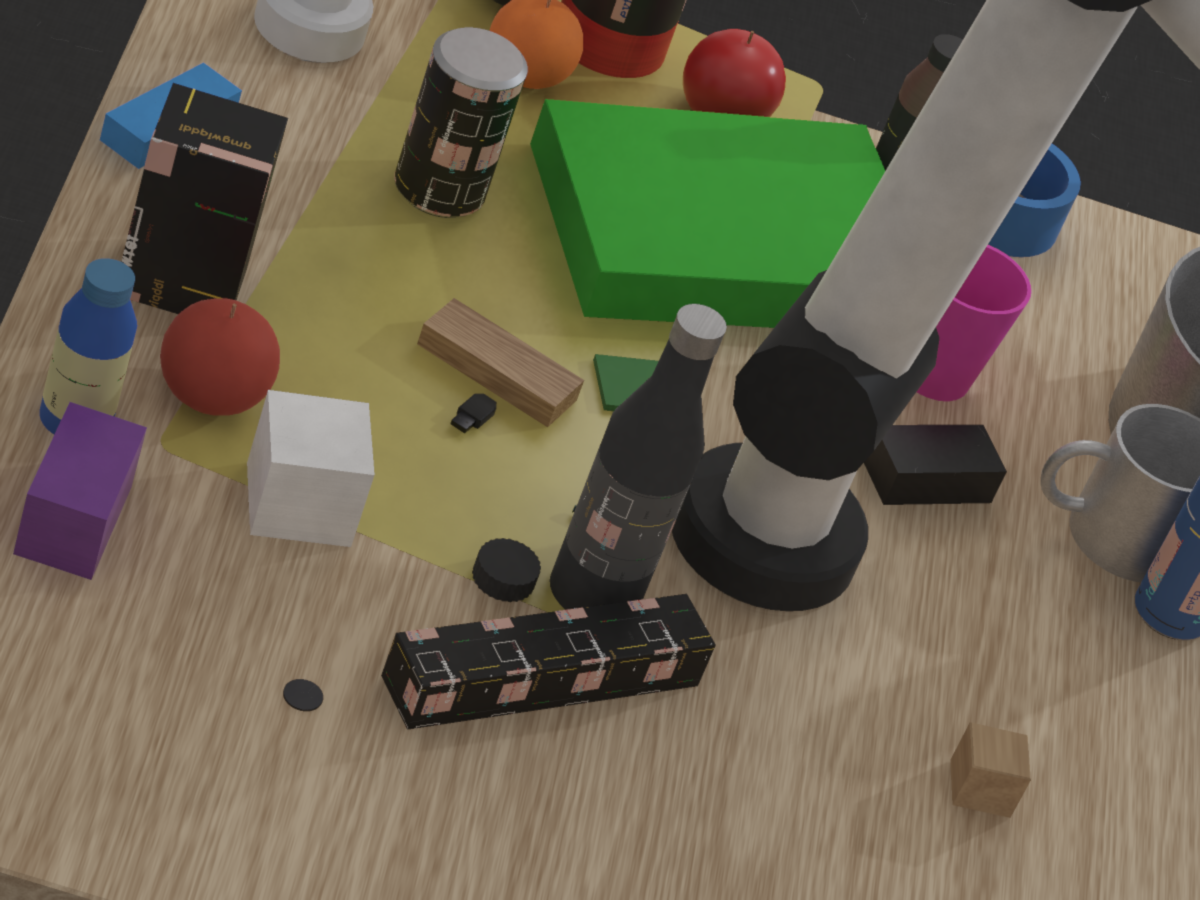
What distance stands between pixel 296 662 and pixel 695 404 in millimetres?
283

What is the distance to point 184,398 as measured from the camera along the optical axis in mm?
2175

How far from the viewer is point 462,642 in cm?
206.3

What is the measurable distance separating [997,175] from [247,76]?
0.68 meters

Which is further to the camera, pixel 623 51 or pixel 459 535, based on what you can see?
pixel 623 51

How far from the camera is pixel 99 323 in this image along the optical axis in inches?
82.38

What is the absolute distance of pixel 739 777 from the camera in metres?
2.10

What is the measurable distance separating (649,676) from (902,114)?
0.59 metres

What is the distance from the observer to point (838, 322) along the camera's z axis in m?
2.09

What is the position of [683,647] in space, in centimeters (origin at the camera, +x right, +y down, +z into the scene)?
(5.1, 12.0, 211.1)

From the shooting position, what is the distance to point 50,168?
3566 millimetres

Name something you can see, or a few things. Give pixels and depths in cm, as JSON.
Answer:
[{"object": "bottle", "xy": [640, 473], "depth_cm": 207.7}]

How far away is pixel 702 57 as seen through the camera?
253.7 centimetres

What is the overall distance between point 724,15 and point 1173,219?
1.900 ft

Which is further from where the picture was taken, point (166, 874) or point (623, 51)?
point (623, 51)

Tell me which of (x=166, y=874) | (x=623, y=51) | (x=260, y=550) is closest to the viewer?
(x=166, y=874)

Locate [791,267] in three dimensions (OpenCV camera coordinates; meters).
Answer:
(0.133, -0.127, 2.406)

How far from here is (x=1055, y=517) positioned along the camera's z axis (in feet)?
7.74
